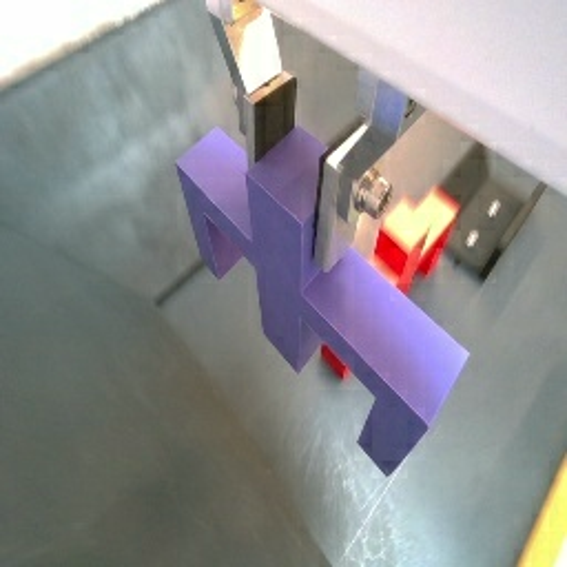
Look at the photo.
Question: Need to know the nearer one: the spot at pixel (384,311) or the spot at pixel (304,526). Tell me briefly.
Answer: Should be the spot at pixel (384,311).

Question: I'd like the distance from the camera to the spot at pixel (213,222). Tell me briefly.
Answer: The camera is 20.3 cm from the spot at pixel (213,222).

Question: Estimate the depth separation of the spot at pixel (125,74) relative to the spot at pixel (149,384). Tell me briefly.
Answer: Estimated 7.2 cm.

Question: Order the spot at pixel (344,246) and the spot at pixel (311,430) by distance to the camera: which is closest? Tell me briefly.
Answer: the spot at pixel (344,246)

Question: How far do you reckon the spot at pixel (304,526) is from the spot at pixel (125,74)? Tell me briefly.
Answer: I'd say 36.8 cm.

